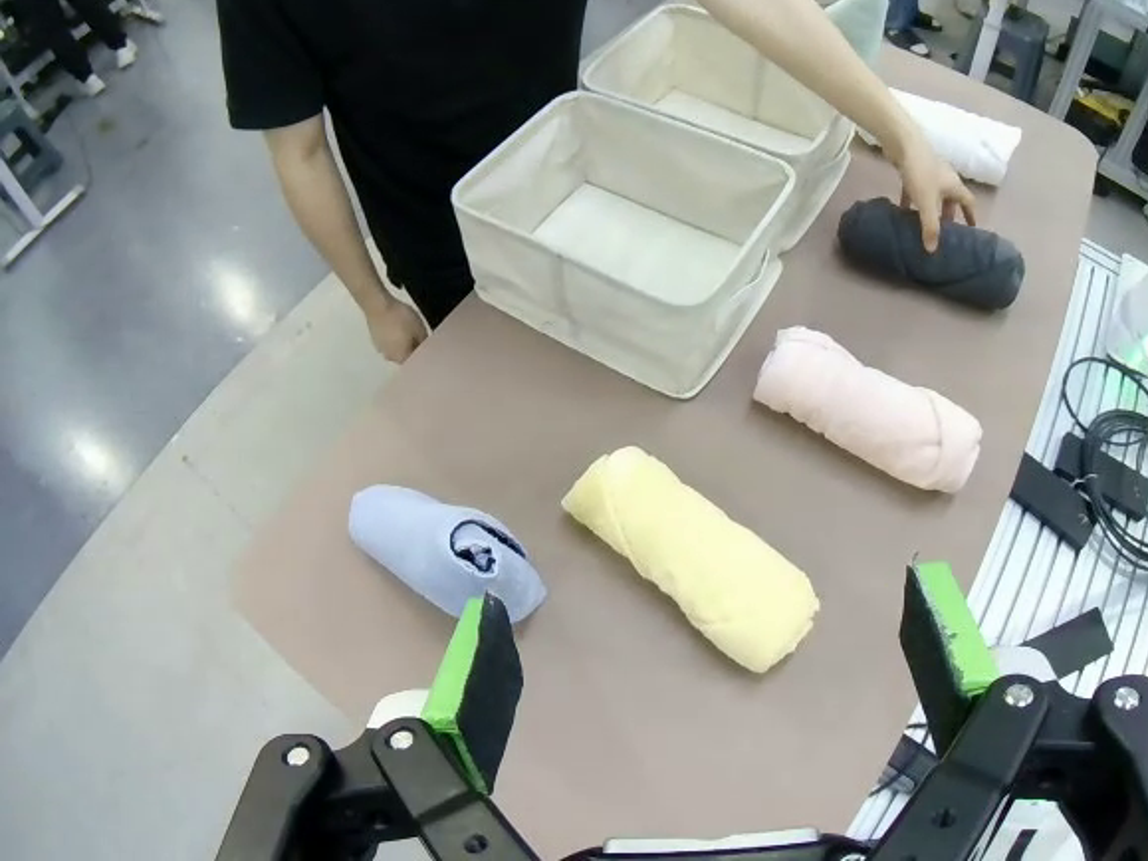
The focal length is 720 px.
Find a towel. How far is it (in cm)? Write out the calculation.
Pixel: (738, 592)
Endpoints: (589, 467), (799, 642)
Apparent size = sqrt((799 - 589)**2 + (642 - 467)**2) = 273 px
Real size ~ 22.0 cm
Distance from the camera = focal length * real size / apparent size = 720 * 22.0 / 273 = 58.0 cm
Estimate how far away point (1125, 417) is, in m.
0.82
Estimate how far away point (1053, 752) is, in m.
0.08
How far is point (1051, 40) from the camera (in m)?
2.35
